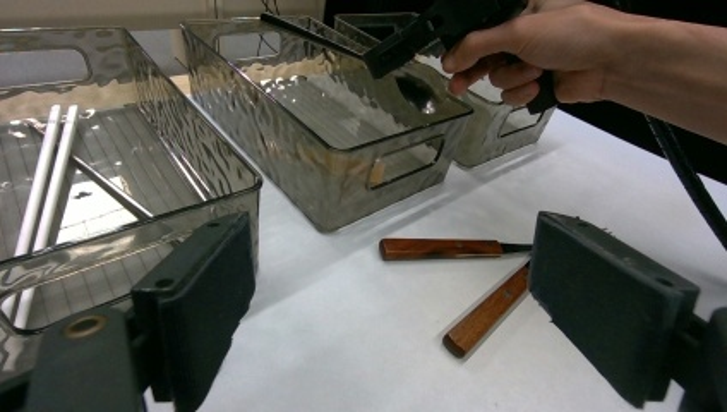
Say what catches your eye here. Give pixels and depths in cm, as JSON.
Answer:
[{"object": "knives", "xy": [441, 249], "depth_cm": 28.0}]

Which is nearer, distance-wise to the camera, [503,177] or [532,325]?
[532,325]

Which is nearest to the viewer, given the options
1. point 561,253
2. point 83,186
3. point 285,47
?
point 561,253

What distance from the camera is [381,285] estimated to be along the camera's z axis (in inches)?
10.16

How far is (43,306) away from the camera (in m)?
0.204

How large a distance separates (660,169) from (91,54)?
646mm

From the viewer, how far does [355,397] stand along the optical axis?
0.652 feet

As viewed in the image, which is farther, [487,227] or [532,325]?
[487,227]

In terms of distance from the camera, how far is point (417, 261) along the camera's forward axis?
28.0 cm

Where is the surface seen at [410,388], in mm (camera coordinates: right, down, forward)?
(26, 102, 207)

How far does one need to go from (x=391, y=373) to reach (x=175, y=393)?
0.164m

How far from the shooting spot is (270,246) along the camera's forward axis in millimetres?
268

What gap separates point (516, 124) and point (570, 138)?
14.6cm

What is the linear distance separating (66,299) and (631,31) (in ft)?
1.215

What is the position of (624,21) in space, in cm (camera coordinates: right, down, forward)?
(16.1, -11.4, 22.7)

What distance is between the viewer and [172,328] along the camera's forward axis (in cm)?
6.4

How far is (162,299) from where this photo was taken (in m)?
0.063

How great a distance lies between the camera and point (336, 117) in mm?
426
